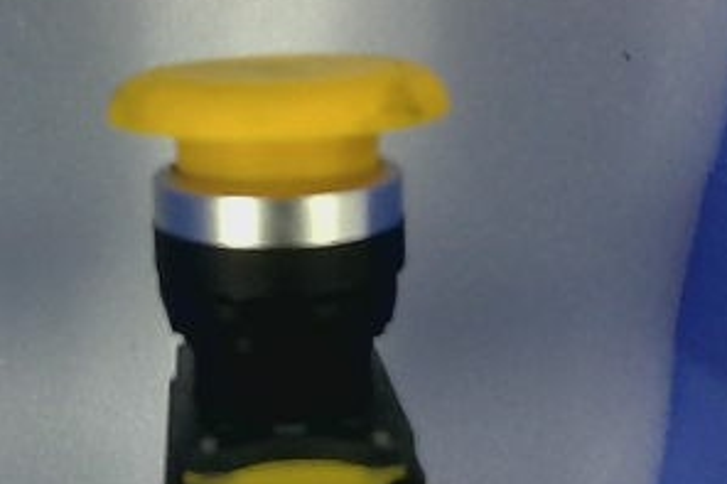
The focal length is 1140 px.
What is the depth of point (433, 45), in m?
0.194
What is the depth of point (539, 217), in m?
0.202
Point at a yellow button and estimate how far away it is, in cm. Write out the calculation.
Location: (261, 124)
Opposite edges: (111, 124), (421, 124)
Span in pixels = 421 - 111 = 310 px
Real span ≈ 3.6 cm
Distance = focal length × real span / span in pixels = 1140 × 3.6 / 310 = 13.2 cm
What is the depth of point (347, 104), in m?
0.126
